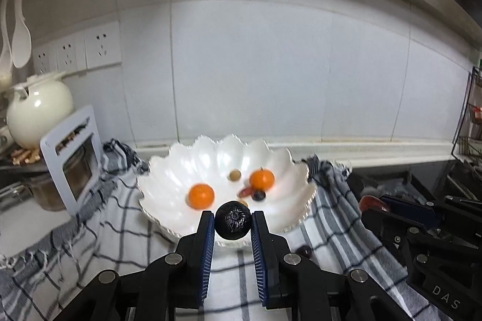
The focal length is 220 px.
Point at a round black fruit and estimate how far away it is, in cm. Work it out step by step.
Position in the image: (233, 219)
Endpoints: (232, 241), (234, 201)
Size in pixels = √((234 - 232)² + (241 - 201)²) = 40 px
Actual size ≈ 2.3 cm
Depth = focal length × actual size / size in pixels = 220 × 2.3 / 40 = 12.6 cm
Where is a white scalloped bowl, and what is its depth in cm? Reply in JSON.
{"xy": [177, 168], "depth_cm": 41.4}
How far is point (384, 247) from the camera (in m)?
0.238
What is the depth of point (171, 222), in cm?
31.5
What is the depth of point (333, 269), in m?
0.263
